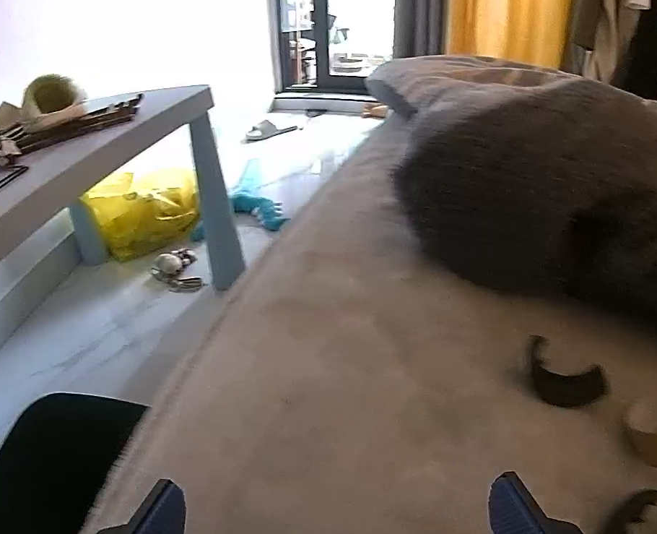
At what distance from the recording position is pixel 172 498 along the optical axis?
0.10 metres

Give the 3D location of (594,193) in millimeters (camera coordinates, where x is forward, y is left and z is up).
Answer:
(208, -142, 47)

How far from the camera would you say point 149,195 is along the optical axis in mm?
1114

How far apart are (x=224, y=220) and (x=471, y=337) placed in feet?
2.51

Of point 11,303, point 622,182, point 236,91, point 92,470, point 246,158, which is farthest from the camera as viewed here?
point 236,91

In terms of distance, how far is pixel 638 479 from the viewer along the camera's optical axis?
16.0 cm

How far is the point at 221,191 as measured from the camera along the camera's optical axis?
894 mm

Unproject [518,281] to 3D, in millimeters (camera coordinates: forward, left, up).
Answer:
(258, -117, -5)

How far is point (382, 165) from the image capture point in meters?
0.44

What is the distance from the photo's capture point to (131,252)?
1.13 meters

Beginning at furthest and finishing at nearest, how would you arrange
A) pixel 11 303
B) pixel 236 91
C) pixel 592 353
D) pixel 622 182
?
pixel 236 91 → pixel 11 303 → pixel 592 353 → pixel 622 182

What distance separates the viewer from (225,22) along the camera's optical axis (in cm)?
168.7

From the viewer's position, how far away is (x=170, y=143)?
1.29 meters

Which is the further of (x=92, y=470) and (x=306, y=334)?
(x=92, y=470)

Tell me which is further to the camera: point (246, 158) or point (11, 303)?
point (246, 158)

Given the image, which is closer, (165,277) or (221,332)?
(221,332)

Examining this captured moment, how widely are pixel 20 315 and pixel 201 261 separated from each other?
0.51 m

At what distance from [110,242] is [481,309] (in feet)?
3.68

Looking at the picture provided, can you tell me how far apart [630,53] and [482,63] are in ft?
3.33

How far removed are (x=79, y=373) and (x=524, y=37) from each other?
1864mm

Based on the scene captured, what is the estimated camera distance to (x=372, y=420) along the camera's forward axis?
18.7cm

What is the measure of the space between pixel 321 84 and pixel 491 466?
2.35 meters

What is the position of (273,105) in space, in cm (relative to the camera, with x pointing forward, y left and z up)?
(222.3, 28.6, 85.7)
